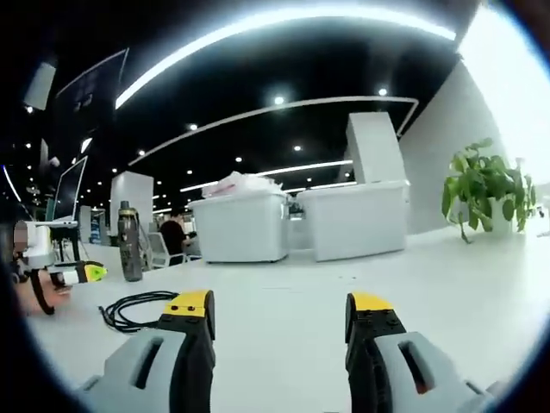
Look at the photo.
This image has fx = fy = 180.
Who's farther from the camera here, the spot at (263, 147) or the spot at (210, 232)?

The spot at (263, 147).

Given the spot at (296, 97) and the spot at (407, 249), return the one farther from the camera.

The spot at (296, 97).

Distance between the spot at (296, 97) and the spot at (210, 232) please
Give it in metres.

2.751 metres.

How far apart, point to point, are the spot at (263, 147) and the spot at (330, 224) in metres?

3.914 metres.

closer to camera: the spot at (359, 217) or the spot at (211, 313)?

The spot at (211, 313).

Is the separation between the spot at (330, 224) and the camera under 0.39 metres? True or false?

False.

